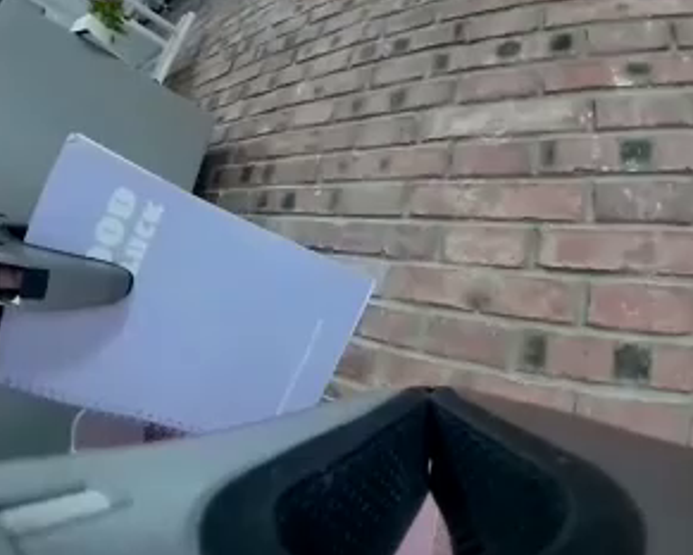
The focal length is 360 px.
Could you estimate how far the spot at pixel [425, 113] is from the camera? 49.7cm
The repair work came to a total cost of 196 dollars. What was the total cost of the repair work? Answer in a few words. 196 dollars
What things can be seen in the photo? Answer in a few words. Notebook, brick wall, plant, grippers
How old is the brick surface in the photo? I can't tell the age of the bricks from a photo.
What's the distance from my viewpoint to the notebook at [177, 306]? 27.0cm
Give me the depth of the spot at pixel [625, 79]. 31.4cm
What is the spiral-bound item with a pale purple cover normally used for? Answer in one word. Writing
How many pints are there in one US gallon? There are 8 pints in one US gallon.
